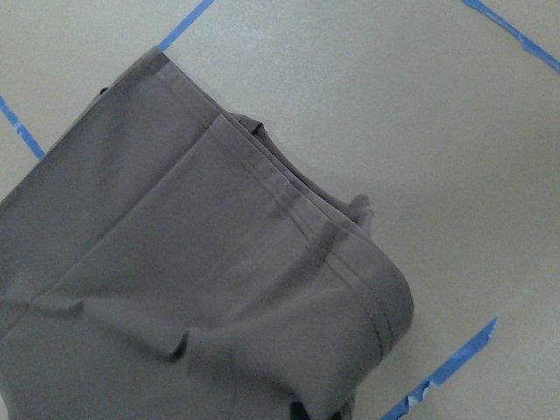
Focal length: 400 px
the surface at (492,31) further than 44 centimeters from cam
No

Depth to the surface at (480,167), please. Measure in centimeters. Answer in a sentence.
It's 32.9 centimeters away.

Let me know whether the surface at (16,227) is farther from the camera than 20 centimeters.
Yes

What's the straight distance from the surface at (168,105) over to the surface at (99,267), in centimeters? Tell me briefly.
approx 16.6 centimeters

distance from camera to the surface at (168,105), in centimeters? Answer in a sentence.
Its depth is about 39.4 centimeters.

